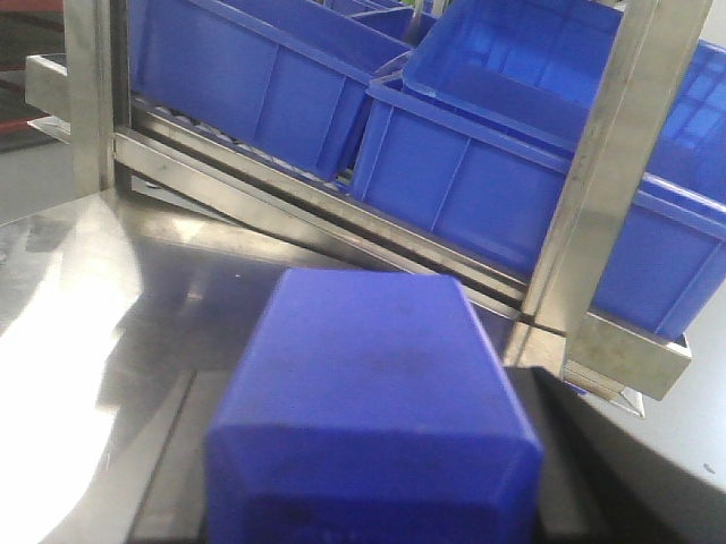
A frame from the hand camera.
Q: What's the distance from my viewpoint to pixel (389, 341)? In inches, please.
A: Approx. 3.6 inches
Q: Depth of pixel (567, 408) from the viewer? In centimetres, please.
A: Approx. 9.6 centimetres
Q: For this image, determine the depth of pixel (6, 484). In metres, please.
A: Approx. 0.336 metres
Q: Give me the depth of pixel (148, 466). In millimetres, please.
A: Approx. 83 millimetres
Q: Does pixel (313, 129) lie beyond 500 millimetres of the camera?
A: Yes
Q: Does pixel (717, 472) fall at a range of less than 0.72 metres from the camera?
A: No
